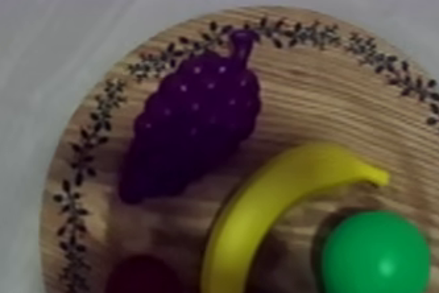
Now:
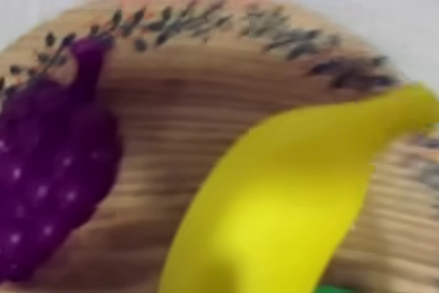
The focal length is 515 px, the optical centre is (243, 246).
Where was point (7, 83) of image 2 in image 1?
[176, 48]
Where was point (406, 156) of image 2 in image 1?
out of view
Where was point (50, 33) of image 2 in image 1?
[214, 22]
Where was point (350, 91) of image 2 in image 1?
[411, 99]
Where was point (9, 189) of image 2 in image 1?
[187, 110]
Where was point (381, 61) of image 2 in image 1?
[432, 83]
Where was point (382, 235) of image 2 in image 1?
[424, 196]
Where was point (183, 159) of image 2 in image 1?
[297, 124]
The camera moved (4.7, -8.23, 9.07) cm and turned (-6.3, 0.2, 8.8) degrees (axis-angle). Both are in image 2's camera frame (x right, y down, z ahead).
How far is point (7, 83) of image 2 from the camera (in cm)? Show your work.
Match in image 1: (176, 48)
Lens distortion: too large to triangulate
Depth: about 22.5 cm
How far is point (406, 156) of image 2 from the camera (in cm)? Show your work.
Match in image 1: out of view, so can't triangulate
Depth: about 22.6 cm
